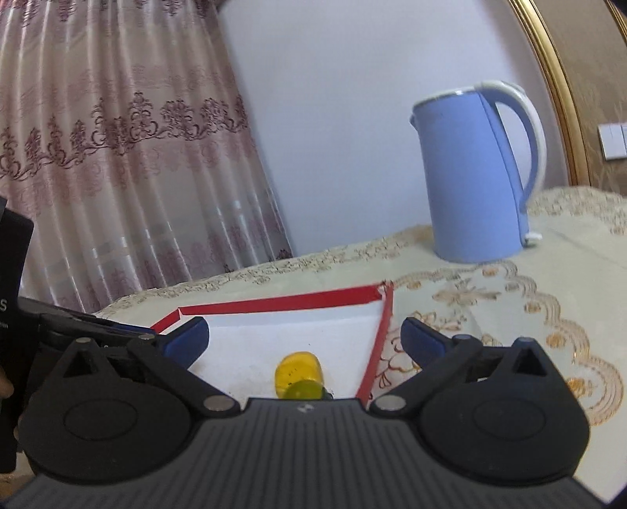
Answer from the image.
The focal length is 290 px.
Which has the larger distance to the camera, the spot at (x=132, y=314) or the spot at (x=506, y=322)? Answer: the spot at (x=132, y=314)
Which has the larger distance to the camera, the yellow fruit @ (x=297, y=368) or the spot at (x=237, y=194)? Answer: the spot at (x=237, y=194)
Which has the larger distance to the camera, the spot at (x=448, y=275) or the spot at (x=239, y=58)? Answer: the spot at (x=239, y=58)
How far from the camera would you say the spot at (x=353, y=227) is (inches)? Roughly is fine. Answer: 48 inches
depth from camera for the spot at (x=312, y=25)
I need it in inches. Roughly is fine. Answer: 37 inches
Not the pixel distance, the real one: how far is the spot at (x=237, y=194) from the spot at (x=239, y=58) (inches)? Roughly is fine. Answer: 28 inches
